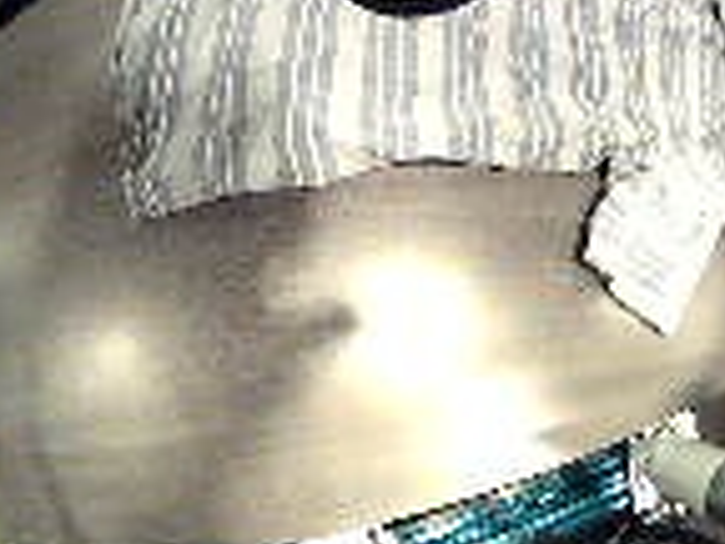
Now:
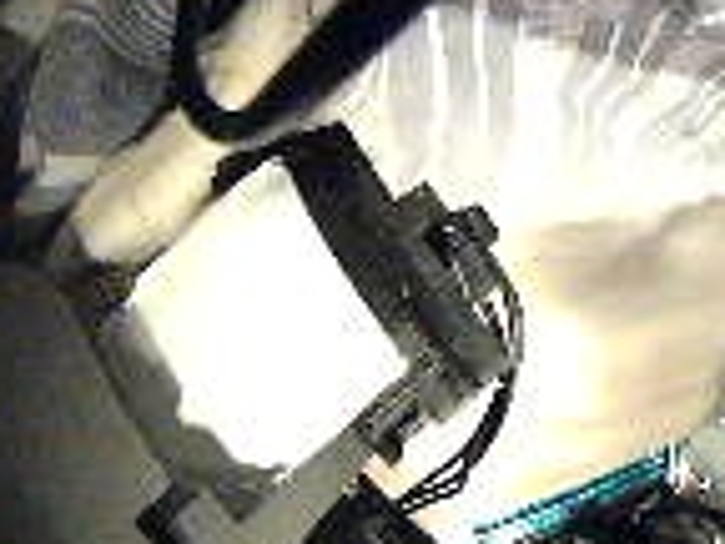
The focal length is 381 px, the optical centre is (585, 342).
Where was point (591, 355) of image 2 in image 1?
[497, 323]
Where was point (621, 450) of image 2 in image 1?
[553, 445]
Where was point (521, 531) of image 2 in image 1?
out of view
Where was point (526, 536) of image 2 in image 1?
out of view
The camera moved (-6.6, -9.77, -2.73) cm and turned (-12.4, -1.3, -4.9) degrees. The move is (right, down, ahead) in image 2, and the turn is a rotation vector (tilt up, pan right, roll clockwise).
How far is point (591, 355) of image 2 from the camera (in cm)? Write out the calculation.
Same point in image 1: (497, 323)
Lens distortion: small
With the camera's turn undone = (497, 323) rotated by (12.4, 1.3, 4.9) degrees = (509, 231)
Shift in y = 231 - 355 = -124 px
Pixels from centre = 231 - 342 = -111 px
Depth = (focal length × move down - pixels from centre × move ahead) / shift = (381 × (-9.77) - (-111) × (-2.73)) / (-124) = (-3722.37 - 303.03) / (-124) = -4025.4 / (-124) = 32.5 cm
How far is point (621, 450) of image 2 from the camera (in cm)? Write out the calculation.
Same point in image 1: (553, 445)
Lens distortion: small
With the camera's turn undone = (553, 445) rotated by (12.4, 1.3, 4.9) degrees = (558, 358)
Shift in y = 358 - 450 = -92 px
Pixels from centre = 358 - 342 = 16 px
Depth = (focal length × move down - pixels from centre × move ahead) / shift = (381 × (-9.77) - 16 × (-2.73)) / (-92) = (-3722.37 - (-43.68)) / (-92) = -3678.69 / (-92) = 40.0 cm
